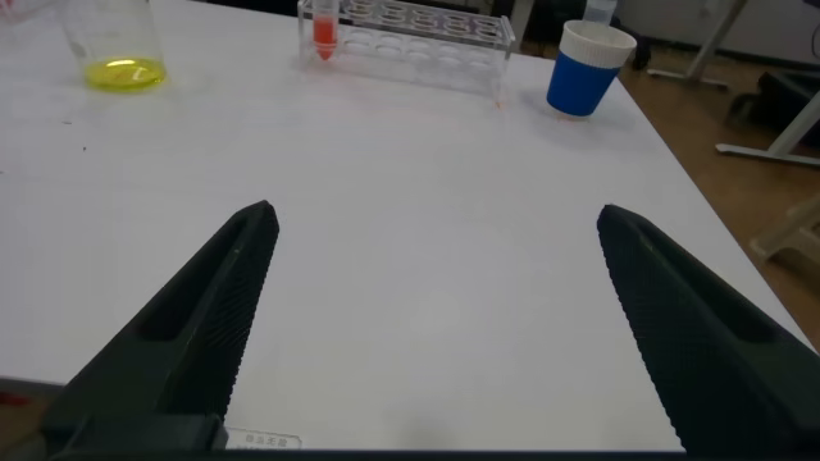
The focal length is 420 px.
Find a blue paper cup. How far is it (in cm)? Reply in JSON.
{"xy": [596, 46], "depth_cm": 43.1}
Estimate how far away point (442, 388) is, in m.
0.238
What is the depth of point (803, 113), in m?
1.883
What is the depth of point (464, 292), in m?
0.290
